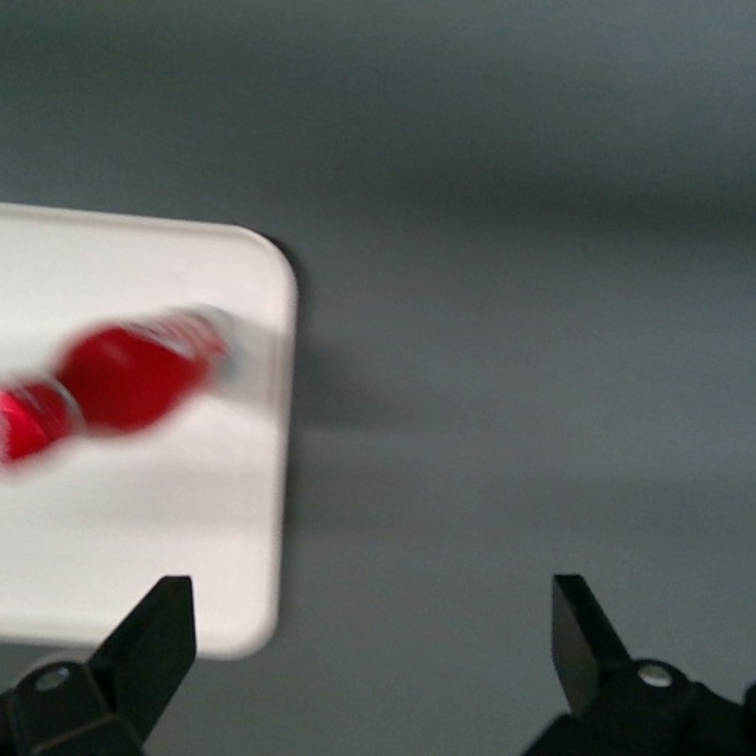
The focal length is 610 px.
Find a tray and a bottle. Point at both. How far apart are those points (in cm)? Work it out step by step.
Tray: at (84, 552), depth ≈ 38.1 cm
Bottle: at (115, 386), depth ≈ 24.2 cm
Gap in the image plane ≈ 13.8 cm
Depth gap = 38.1 − 24.2 = 13.9 cm
Distance = √(gap in the image plane² + depth gap²) = √(13.8² + 13.9²) = 19.6 cm
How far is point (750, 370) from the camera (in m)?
0.382
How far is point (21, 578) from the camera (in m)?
0.382
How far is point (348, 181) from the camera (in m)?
0.355
